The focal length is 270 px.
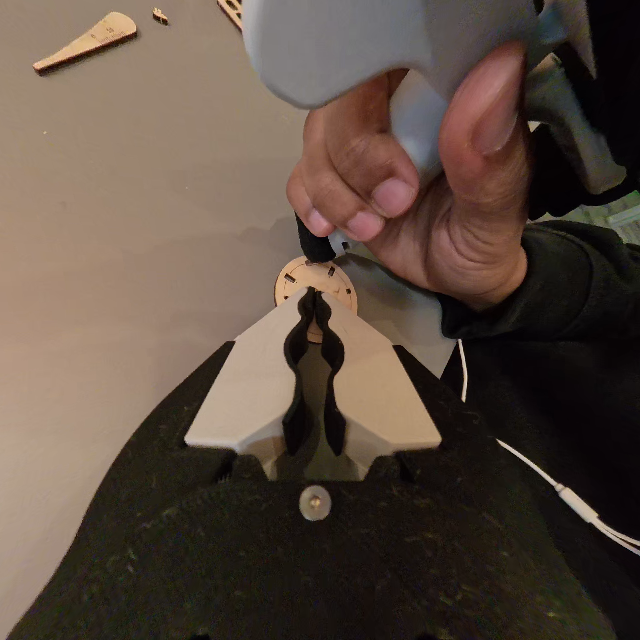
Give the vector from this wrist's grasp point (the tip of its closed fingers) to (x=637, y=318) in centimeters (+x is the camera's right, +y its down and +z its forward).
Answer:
(21.7, 1.3, 3.1)

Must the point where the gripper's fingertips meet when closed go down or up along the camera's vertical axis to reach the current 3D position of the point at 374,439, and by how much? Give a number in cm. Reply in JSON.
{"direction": "down", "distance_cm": 4.4}

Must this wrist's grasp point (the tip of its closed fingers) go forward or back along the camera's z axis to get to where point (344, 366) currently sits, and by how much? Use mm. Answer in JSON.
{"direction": "back", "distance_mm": 66}

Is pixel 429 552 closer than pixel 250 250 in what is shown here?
Yes

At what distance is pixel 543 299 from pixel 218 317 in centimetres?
19.8

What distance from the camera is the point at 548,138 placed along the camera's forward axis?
9.7 centimetres

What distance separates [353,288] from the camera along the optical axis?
0.173m

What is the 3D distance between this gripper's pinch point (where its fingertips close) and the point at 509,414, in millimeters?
147

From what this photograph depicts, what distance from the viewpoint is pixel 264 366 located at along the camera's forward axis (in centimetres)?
8.6

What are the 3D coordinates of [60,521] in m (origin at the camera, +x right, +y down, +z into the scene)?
(-0.088, 0.068, 0.091)

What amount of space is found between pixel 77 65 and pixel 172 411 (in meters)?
0.171

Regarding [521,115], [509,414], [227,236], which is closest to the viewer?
[521,115]

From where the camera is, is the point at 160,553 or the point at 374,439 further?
the point at 374,439

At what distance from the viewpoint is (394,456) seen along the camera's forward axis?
0.063m

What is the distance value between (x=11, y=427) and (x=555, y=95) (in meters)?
0.182

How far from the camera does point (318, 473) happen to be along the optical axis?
0.444 ft

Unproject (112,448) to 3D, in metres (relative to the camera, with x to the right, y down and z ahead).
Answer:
(-0.078, 0.048, 0.101)

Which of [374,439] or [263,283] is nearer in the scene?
[374,439]

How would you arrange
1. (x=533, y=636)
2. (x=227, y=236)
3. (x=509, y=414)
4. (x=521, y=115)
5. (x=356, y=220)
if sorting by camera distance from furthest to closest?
(x=509, y=414) → (x=227, y=236) → (x=356, y=220) → (x=521, y=115) → (x=533, y=636)

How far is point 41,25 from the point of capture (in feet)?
0.403

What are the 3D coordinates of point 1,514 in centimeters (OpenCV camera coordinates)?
(-10.1, 6.2, 8.5)

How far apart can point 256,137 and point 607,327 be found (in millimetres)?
267

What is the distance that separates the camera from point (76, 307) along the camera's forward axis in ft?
0.347

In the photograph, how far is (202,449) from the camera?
6.3cm

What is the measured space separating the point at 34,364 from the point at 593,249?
305mm

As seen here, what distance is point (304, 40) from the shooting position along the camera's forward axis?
0.049 meters

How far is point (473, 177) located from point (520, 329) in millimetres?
163
